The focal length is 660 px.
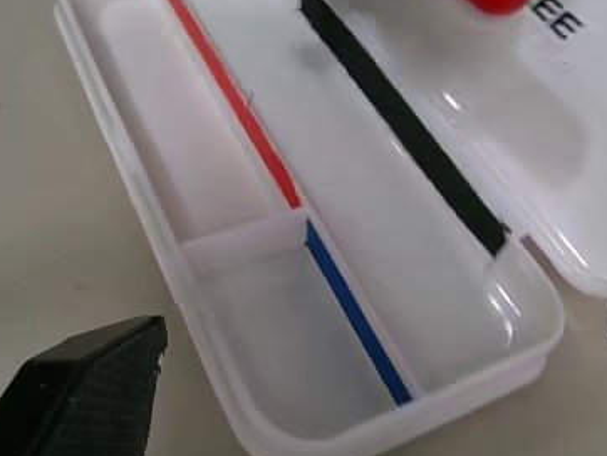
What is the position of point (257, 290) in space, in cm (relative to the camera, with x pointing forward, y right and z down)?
(18.1, -1.2, 1.7)

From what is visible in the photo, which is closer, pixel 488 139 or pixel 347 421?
pixel 347 421

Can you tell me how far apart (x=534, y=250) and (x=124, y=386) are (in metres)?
0.137

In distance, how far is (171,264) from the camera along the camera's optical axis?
0.566 ft

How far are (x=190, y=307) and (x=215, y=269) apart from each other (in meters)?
0.018

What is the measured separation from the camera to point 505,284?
18.2 centimetres

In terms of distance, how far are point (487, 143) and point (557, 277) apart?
0.149 feet

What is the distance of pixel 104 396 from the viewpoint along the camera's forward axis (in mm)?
79

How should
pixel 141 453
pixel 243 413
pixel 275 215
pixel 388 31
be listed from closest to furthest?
pixel 141 453 → pixel 243 413 → pixel 275 215 → pixel 388 31

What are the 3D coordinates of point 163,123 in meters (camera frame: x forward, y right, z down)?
(0.218, -0.045, -0.033)

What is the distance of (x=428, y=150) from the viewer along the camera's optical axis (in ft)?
0.681

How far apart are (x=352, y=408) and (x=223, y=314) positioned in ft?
0.139

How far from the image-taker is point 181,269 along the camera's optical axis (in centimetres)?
16.8

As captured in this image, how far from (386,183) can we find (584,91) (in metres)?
0.063

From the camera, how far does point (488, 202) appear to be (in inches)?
7.41

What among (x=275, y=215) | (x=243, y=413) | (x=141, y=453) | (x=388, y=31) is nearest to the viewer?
(x=141, y=453)

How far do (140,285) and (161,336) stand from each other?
82 millimetres

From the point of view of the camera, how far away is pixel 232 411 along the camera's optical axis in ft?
0.498

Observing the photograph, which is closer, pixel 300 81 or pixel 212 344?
pixel 212 344

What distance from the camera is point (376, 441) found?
0.146 metres

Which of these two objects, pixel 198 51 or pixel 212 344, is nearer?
pixel 212 344

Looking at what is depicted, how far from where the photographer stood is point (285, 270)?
0.185 meters

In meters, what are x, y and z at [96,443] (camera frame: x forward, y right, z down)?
(0.075, -0.024, 0.025)
